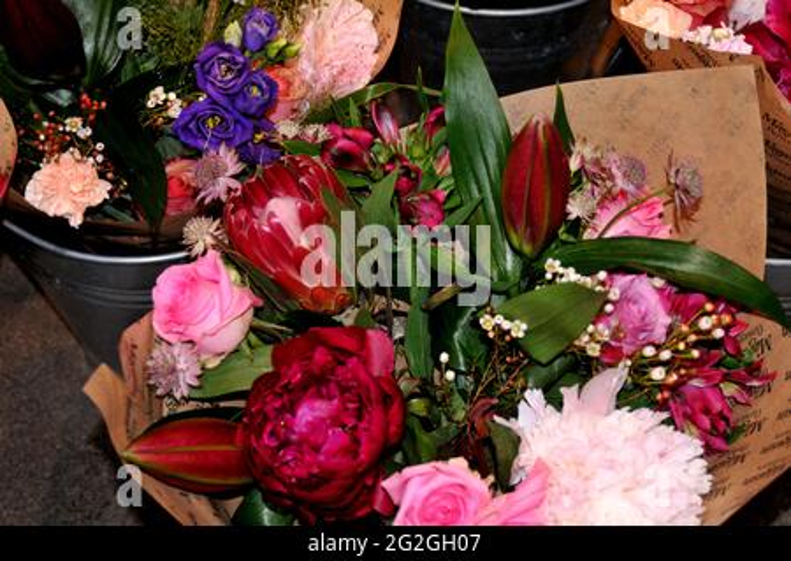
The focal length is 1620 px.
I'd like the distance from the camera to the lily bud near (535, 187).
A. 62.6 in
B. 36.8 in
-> B. 36.8 in
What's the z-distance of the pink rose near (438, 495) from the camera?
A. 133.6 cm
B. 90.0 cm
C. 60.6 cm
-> B. 90.0 cm
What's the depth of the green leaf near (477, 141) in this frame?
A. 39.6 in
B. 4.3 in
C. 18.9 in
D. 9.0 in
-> A. 39.6 in
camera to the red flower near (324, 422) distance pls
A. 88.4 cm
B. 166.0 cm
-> A. 88.4 cm
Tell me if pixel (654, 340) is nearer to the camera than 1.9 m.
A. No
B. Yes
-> B. Yes
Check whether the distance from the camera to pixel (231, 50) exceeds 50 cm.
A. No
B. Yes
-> B. Yes
